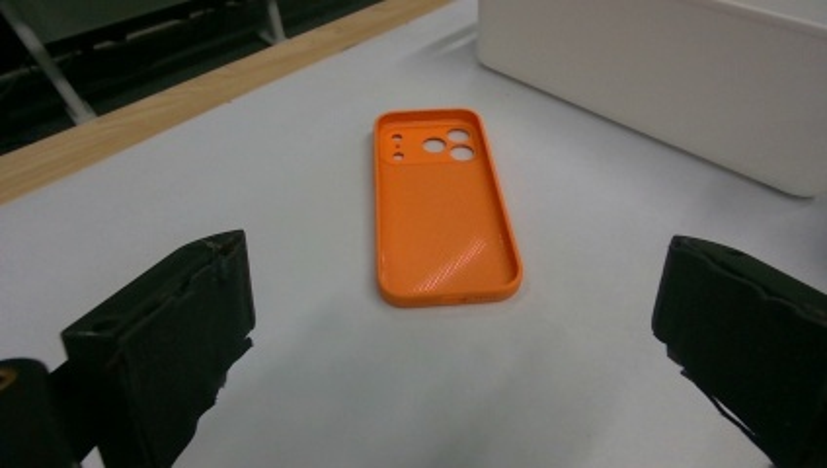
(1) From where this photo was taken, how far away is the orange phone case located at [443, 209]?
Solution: Close to 25.6 cm.
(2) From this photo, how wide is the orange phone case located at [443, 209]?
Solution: The orange phone case located at [443, 209]: about 7.7 cm.
